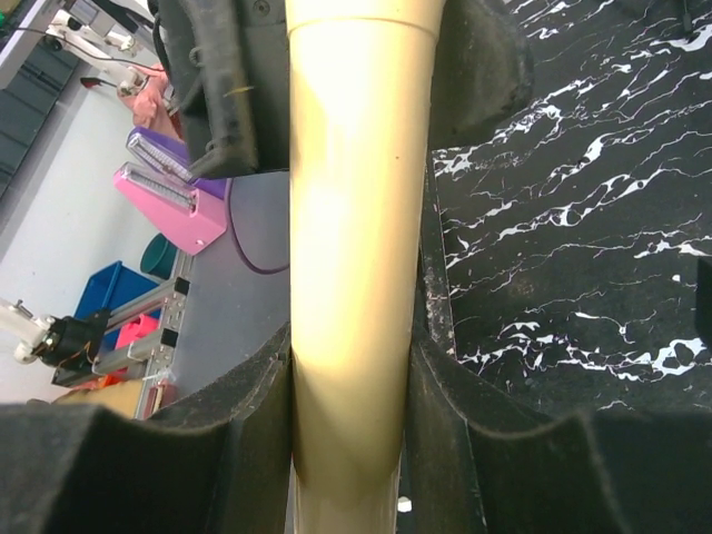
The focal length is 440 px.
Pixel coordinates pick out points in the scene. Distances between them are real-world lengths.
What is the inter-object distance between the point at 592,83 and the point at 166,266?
198.9 centimetres

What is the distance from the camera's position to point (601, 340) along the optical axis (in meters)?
0.359

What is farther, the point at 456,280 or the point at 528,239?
the point at 456,280

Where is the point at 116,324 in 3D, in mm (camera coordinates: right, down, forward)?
(-525, 115, 947)

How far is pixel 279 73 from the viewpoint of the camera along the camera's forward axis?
14.6 cm

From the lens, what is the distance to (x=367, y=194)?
97 millimetres

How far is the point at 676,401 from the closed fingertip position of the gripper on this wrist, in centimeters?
29.3

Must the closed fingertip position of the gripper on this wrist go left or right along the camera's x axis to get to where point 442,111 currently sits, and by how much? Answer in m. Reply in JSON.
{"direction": "right", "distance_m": 0.027}

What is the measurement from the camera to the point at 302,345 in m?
0.110

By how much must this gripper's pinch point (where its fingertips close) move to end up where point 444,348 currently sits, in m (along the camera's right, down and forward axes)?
(0.093, 0.061, 0.305)

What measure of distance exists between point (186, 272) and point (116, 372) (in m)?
0.263

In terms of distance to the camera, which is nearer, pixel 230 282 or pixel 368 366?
pixel 368 366

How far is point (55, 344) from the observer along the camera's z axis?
0.880 meters

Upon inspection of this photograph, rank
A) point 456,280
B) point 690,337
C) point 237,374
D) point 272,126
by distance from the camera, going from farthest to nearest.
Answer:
point 456,280 > point 690,337 > point 272,126 > point 237,374

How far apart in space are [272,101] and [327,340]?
0.089 metres

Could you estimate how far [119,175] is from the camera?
75.3 cm

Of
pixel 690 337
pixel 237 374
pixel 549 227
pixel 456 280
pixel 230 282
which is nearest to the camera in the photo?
pixel 237 374

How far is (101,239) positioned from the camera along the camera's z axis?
229.6cm

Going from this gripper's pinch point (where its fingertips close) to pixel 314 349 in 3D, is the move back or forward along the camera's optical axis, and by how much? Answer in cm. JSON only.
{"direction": "back", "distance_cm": 4.2}

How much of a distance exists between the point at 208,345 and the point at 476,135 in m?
0.680

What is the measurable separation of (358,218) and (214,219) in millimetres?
796

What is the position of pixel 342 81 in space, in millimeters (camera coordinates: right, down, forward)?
(-3, -40, 92)

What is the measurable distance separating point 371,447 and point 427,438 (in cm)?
3.0

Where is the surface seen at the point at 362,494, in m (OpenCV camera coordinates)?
(0.001, 0.060, 0.116)

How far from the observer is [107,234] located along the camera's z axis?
2325 millimetres

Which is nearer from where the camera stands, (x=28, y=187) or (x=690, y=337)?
(x=690, y=337)

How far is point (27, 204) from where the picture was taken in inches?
81.14
